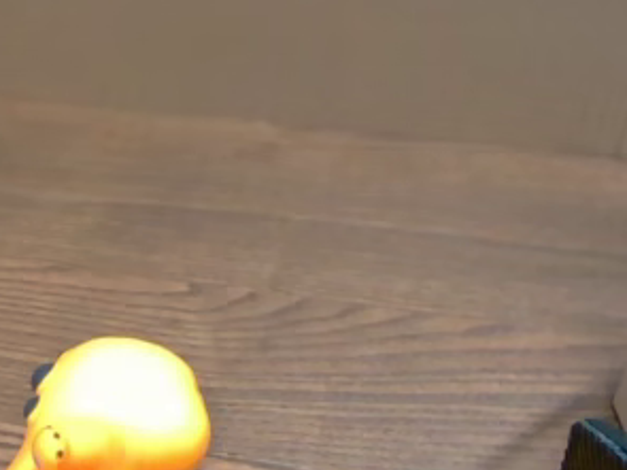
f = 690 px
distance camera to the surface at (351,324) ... 15.5 inches
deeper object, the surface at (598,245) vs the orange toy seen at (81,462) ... the surface at (598,245)
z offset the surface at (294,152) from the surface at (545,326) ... 6.3 inches
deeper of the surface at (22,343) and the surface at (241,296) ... the surface at (241,296)
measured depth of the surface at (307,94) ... 23.6 inches
